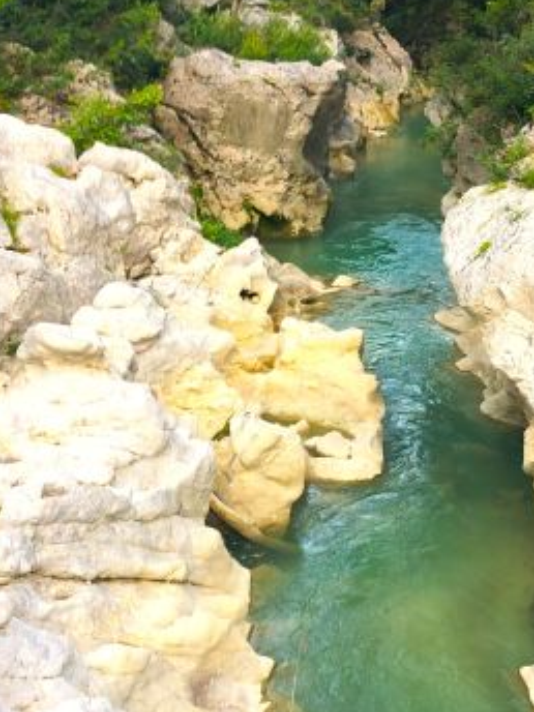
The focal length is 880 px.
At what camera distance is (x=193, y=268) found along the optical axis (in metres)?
16.7

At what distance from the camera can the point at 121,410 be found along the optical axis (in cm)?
1032

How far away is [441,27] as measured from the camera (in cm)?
3536

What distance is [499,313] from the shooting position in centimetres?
1249

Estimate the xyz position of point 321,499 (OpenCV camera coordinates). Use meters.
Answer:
(0.86, 2.26, 13.65)

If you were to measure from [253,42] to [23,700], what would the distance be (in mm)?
23474

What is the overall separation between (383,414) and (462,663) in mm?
6293

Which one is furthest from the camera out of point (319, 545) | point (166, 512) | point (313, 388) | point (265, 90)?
point (265, 90)

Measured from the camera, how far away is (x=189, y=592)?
9.86 meters

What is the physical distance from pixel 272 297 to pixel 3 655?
32.6 ft

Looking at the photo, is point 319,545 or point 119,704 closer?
point 119,704

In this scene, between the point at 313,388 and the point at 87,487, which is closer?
the point at 87,487

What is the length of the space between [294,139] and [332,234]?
9.76 ft

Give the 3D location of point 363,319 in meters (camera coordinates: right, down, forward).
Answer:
(2.19, -0.81, 19.85)

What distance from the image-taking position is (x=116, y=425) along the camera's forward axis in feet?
33.6

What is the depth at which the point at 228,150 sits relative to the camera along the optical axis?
25.9 m

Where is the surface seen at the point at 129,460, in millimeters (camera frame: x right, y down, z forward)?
(-1533, 1180, 9991)

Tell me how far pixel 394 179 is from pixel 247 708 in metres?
25.5

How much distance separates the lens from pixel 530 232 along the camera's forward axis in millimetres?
12717

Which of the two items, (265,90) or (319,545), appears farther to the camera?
(265,90)

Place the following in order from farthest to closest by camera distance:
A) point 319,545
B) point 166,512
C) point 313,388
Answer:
point 313,388 > point 319,545 > point 166,512

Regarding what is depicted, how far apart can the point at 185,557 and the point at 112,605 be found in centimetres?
106

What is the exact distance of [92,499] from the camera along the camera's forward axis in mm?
9384
